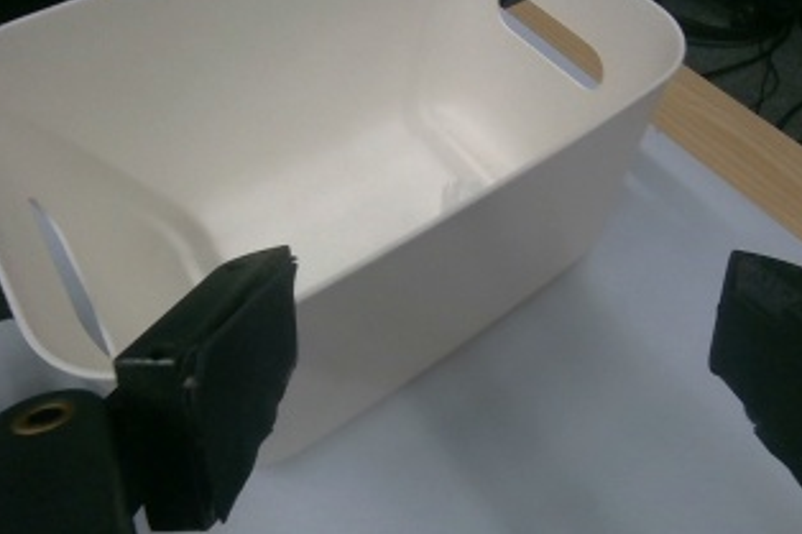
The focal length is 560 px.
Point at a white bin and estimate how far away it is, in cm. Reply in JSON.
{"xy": [297, 95], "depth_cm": 33.6}
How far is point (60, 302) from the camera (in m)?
0.182
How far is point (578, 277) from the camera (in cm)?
33.3
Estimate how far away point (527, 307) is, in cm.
32.1
